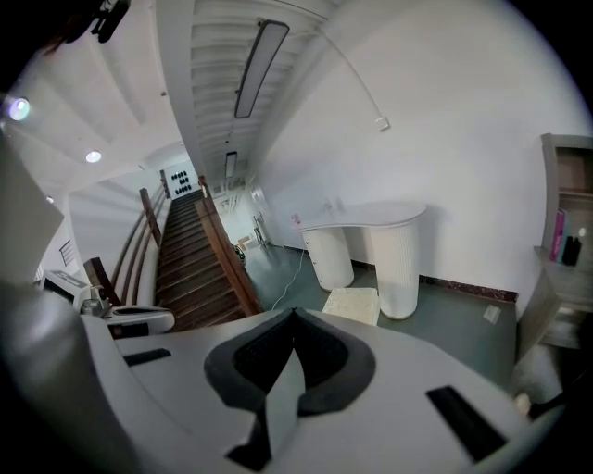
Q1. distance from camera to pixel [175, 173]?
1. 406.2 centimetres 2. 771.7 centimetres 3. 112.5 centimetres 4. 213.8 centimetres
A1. 1. 406.2 centimetres

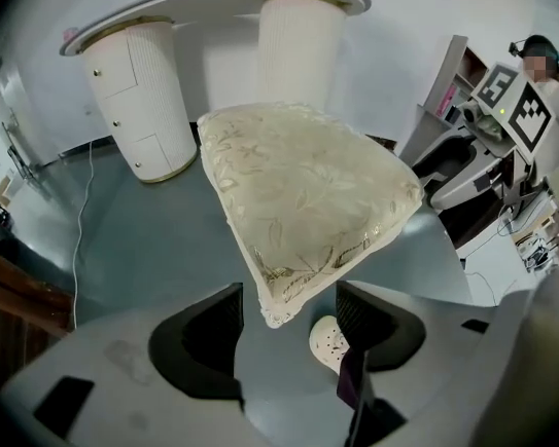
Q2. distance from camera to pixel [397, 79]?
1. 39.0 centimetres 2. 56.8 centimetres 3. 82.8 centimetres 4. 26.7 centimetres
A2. 2. 56.8 centimetres

